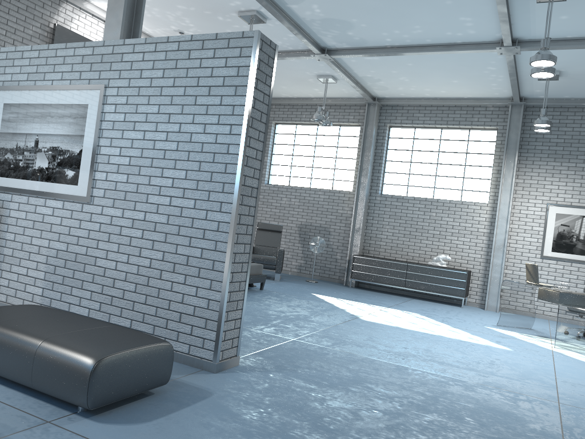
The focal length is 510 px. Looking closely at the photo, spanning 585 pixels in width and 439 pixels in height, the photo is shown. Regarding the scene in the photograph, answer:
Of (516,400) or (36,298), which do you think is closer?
(516,400)

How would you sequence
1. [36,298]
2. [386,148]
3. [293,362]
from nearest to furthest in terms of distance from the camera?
[293,362], [36,298], [386,148]

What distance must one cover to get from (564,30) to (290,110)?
6.43m

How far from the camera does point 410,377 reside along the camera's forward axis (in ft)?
13.7

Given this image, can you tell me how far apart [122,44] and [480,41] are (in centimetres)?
504

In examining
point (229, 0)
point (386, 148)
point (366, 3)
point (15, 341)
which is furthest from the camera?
point (386, 148)

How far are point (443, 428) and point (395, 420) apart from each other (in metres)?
0.29

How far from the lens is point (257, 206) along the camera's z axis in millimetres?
3923

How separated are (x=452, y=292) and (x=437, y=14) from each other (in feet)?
16.8

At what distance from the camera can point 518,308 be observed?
7.71 m

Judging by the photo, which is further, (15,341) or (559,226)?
(559,226)

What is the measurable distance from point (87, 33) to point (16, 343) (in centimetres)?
621

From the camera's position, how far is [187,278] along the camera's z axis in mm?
3815

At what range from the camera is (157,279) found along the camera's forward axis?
3.94 meters

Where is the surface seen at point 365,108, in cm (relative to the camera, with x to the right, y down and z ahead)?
(155, -233, 1068)

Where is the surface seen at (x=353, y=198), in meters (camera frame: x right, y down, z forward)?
(1.33, -0.46, 10.99)

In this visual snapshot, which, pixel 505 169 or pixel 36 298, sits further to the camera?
pixel 505 169

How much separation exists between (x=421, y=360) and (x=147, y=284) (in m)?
2.66

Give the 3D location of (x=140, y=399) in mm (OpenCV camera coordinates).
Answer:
(-890, 1058, 2973)

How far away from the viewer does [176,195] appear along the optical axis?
3907 mm

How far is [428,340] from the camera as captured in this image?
5.87 metres

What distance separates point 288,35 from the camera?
778 cm

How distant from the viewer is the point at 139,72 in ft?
13.6
